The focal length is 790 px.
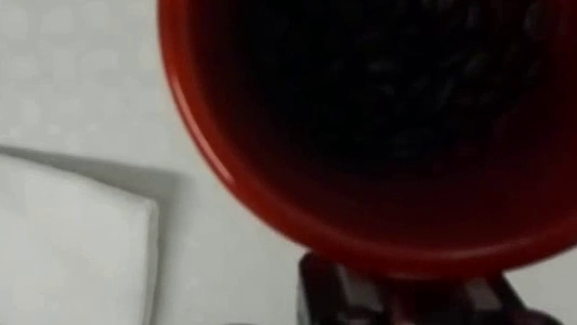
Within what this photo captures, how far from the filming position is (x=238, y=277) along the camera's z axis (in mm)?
229

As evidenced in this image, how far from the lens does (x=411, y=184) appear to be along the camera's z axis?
6.96 inches

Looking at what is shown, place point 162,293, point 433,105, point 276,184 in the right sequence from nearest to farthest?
point 276,184 < point 433,105 < point 162,293

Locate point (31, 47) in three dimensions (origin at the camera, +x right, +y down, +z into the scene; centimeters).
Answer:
(-7.2, -3.2, 21.9)

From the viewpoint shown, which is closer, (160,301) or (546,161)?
(546,161)

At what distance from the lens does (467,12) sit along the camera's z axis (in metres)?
0.19

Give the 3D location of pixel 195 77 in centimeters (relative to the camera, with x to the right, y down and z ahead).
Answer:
(-1.5, -1.4, 12.7)

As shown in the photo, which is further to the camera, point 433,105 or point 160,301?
point 160,301

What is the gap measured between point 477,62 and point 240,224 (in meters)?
0.08

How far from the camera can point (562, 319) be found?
224 millimetres

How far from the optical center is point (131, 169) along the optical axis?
225 mm

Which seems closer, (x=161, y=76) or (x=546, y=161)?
(x=546, y=161)

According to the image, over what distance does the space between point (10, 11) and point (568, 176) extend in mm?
152

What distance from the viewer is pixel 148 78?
0.22 meters

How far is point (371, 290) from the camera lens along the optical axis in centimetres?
14.3

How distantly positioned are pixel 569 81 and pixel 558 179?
0.101ft

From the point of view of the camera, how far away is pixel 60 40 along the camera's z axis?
0.22 meters

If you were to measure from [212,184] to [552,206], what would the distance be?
0.10 meters

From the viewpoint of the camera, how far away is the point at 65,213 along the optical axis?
0.22 m

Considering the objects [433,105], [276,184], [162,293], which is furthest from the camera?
[162,293]

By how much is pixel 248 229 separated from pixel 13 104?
7.6 centimetres

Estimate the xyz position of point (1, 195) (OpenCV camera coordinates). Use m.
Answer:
(-0.082, 0.009, 0.223)

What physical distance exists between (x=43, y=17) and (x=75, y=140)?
0.114 ft
